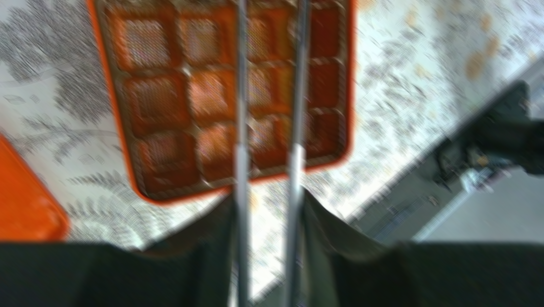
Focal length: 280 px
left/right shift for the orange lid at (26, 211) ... left: 7 in
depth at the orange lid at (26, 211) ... 8 in
